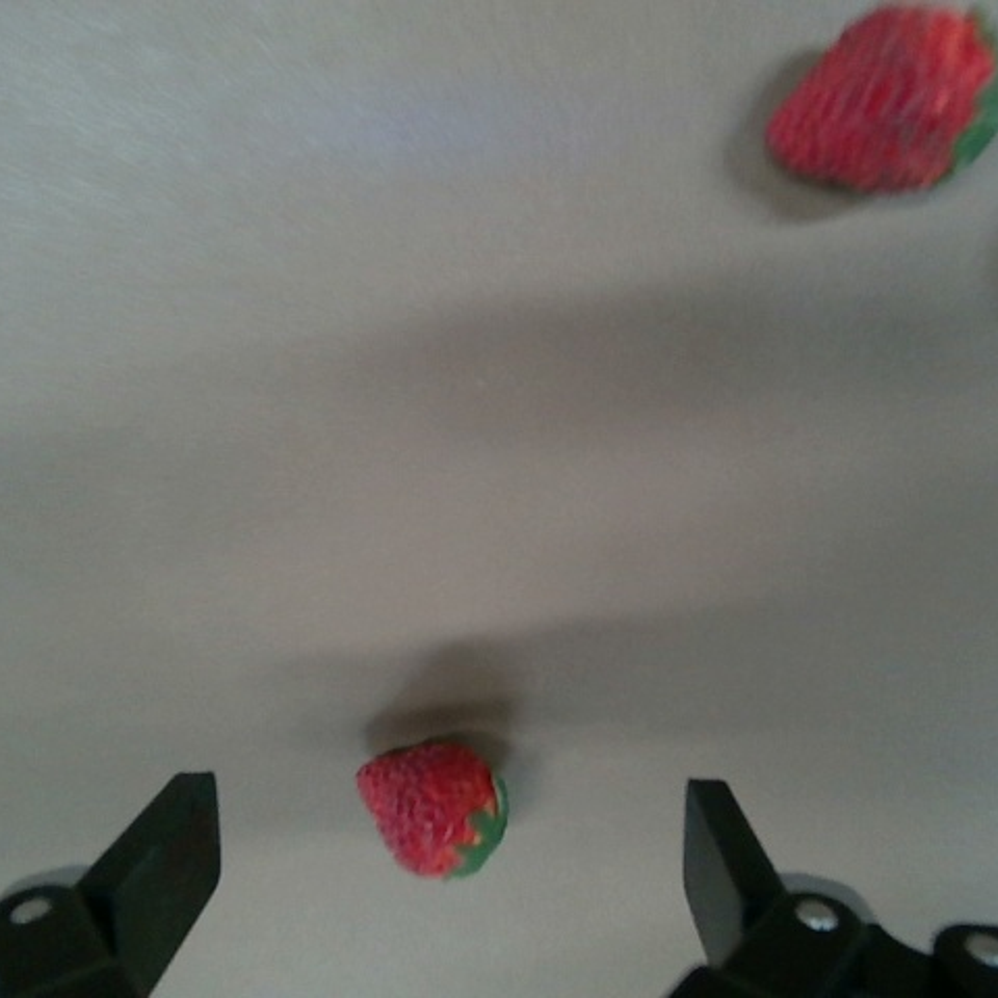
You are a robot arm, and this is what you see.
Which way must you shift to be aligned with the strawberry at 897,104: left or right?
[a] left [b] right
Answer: b
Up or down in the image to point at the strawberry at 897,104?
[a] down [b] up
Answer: b
